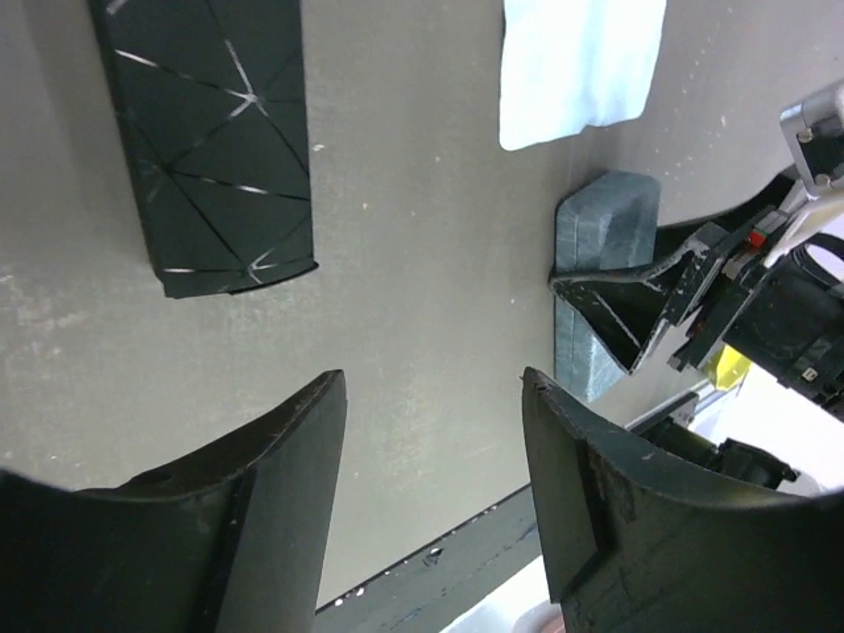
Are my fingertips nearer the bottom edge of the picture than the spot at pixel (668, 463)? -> No.
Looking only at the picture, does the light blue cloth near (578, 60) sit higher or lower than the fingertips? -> The light blue cloth near (578, 60) is higher in the picture.
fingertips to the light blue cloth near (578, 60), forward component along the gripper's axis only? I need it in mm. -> For the fingertips to be even with the light blue cloth near (578, 60), the arm must advance 207 millimeters.
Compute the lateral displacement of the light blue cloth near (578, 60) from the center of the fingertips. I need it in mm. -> Measured left/right from the fingertips, the light blue cloth near (578, 60) sits 79 millimeters right.
